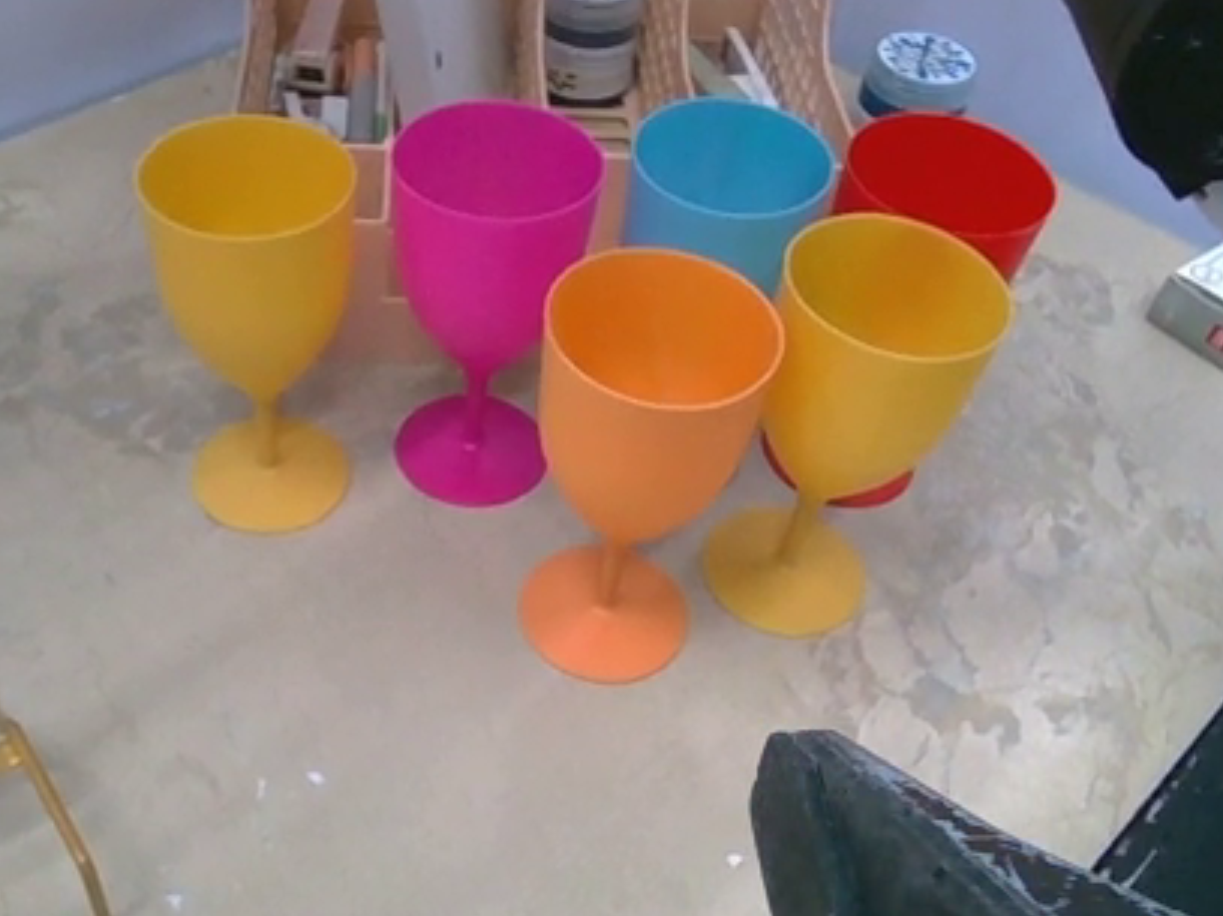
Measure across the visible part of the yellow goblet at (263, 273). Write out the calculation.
Actual size ≈ 18.4 cm
Endpoints: (234, 114), (310, 524)
Apparent size = sqrt((310 - 234)^2 + (524 - 114)^2) = 417 px
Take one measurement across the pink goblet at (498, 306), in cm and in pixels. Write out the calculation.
Actual size ≈ 18.3 cm
Endpoints: (498, 100), (498, 503)
Apparent size = 503 - 100 = 403 px
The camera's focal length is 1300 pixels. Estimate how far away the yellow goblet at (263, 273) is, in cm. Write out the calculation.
Distance = focal length * actual size / apparent size = 1300 * 18.4 / 417 = 57.4 cm
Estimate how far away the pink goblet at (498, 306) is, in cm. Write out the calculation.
Distance = focal length * actual size / apparent size = 1300 * 18.3 / 403 = 59.0 cm
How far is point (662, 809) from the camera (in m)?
0.508
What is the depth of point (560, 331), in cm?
45.8
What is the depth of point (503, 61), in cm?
76.3
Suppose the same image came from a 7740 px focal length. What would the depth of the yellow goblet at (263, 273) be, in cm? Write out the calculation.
Distance = focal length * actual size / apparent size = 7740 * 18.4 / 417 = 341.5 cm
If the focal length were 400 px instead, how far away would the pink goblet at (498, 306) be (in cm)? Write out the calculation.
Distance = focal length * actual size / apparent size = 400 * 18.3 / 403 = 18.2 cm
